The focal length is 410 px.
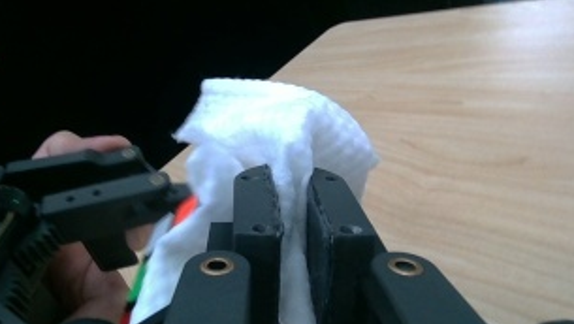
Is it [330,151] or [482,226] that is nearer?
[330,151]

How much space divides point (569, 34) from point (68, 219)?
0.426m

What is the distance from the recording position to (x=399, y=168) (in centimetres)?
33.4

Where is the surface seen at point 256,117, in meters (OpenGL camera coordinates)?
(-0.010, 0.014, -0.127)

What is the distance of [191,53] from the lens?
1.170 m

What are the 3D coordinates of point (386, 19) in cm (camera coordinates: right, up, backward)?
(13.8, 19.9, -59.4)

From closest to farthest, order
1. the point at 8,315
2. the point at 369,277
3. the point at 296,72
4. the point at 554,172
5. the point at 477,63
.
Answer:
the point at 369,277 → the point at 8,315 → the point at 554,172 → the point at 477,63 → the point at 296,72

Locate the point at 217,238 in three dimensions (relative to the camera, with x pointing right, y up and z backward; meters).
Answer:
(-0.015, -0.017, -0.088)

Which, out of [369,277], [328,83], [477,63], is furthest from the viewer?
[328,83]

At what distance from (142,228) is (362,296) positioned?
4.61 inches

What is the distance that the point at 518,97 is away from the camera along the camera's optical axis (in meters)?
0.344

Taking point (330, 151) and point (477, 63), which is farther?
point (477, 63)

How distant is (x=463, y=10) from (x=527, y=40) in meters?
0.128

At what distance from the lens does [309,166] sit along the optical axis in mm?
106

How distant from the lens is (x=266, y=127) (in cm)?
12.1

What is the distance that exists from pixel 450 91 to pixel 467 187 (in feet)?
0.429

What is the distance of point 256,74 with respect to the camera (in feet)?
4.346

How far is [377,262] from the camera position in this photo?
0.237 ft

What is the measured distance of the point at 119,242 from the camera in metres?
0.169

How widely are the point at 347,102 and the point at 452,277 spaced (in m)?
0.252

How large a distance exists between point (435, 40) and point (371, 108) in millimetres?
131

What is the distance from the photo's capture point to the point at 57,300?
17.3 centimetres

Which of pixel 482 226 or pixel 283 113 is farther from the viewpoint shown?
pixel 482 226
